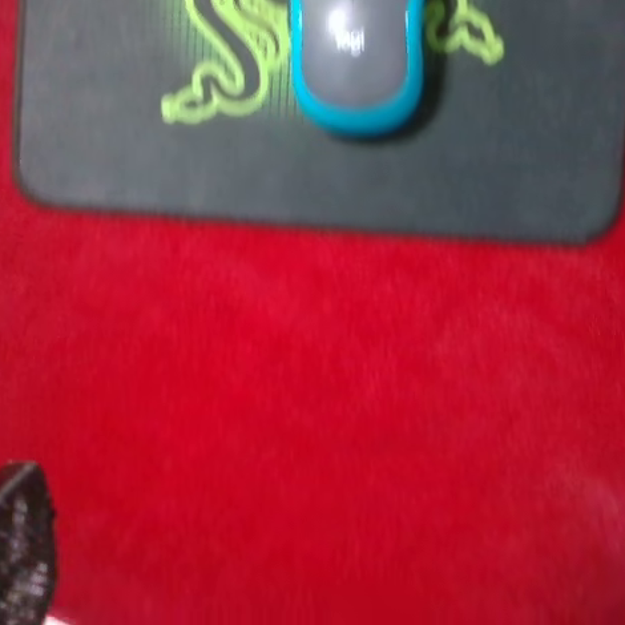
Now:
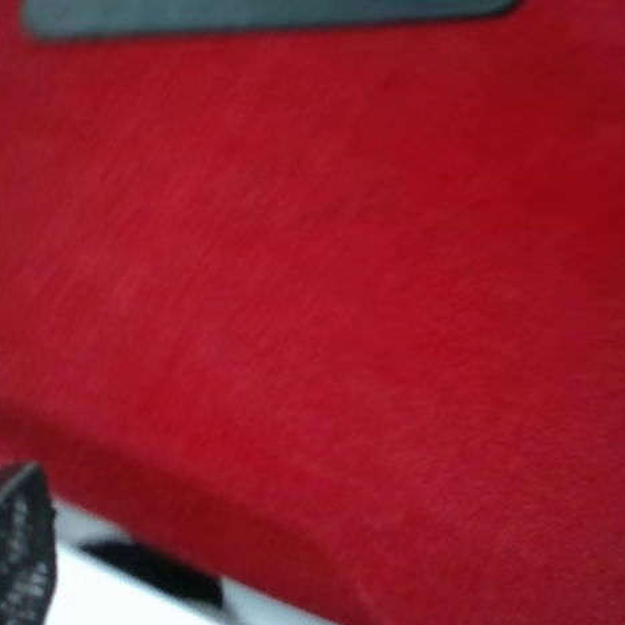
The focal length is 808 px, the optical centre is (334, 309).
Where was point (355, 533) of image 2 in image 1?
out of view
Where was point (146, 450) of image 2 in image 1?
out of view
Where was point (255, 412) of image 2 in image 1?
out of view
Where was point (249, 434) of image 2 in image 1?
out of view
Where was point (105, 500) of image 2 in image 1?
out of view
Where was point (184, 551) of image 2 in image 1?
out of view
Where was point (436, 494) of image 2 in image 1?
out of view
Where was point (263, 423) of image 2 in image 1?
out of view
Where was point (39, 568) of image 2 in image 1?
on the gripper
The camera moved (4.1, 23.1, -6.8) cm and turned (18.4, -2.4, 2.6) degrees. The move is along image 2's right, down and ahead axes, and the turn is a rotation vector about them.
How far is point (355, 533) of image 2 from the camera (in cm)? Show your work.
Match in image 1: out of view, so can't triangulate
Estimated depth ~ 36.8 cm
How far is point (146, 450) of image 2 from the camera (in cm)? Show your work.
Match in image 1: out of view, so can't triangulate
Estimated depth ~ 39.3 cm
